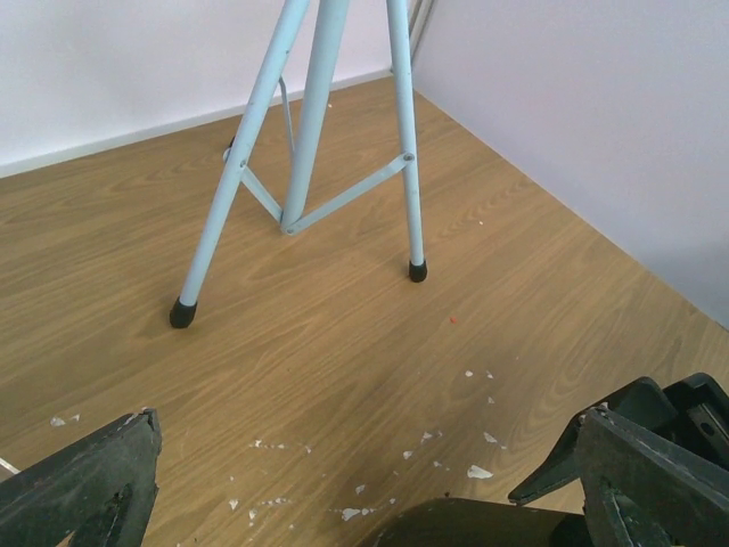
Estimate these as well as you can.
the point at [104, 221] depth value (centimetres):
42.7
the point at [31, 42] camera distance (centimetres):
39.4
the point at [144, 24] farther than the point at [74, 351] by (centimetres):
10.2
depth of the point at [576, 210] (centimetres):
68.5
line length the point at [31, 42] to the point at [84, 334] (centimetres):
26.7
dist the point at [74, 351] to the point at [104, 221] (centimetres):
14.0
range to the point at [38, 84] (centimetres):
42.0
